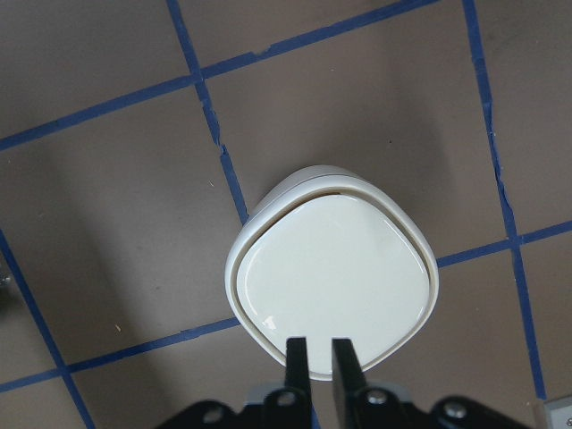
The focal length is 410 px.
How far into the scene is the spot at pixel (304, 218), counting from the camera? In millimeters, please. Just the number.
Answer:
261
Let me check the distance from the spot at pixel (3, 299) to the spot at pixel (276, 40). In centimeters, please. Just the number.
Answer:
37.6
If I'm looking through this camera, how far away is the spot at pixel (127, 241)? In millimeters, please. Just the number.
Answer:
406
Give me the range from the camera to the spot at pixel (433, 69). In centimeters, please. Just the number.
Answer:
36.8
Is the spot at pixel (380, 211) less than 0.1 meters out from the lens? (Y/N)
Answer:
N
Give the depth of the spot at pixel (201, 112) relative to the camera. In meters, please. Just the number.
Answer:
0.377
